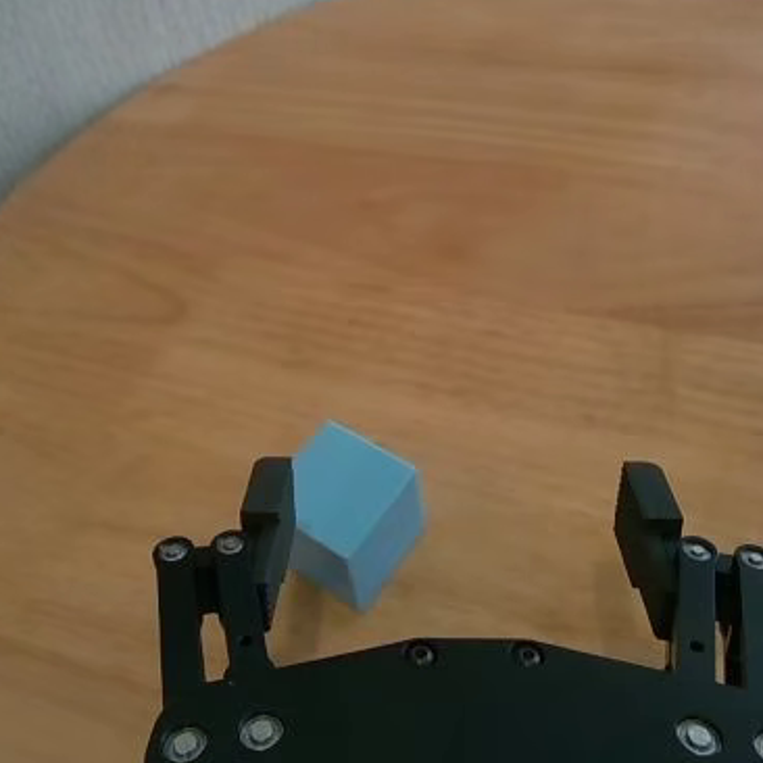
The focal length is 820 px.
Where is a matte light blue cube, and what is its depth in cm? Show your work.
Pixel: (357, 493)
Edges: (305, 577), (386, 450)
Apparent size = √((386 − 305)² + (577 − 450)²) = 151 px
Real size ≈ 4.0 cm
Depth = focal length × real size ÷ apparent size = 820 × 4.0 ÷ 151 = 21.7 cm
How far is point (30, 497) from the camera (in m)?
0.246
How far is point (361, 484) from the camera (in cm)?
20.6
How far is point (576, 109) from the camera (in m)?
0.370
